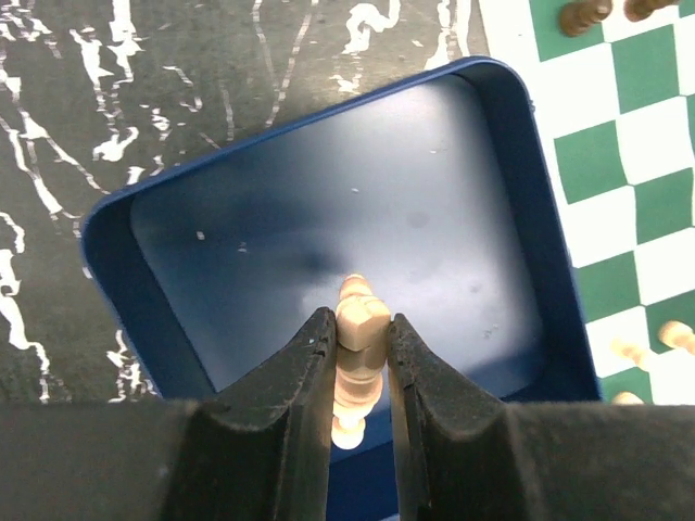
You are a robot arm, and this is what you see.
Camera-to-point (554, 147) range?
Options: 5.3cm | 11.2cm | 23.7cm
23.7cm
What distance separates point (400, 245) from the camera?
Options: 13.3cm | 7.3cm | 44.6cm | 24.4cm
24.4cm
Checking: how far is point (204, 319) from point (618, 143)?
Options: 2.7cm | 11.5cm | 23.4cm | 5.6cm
23.4cm
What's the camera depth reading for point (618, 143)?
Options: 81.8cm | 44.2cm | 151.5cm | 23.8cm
23.8cm
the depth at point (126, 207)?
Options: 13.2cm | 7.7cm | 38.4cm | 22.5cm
22.5cm
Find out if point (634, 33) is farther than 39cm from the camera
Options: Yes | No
No
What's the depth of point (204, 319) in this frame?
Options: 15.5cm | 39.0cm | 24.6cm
24.6cm
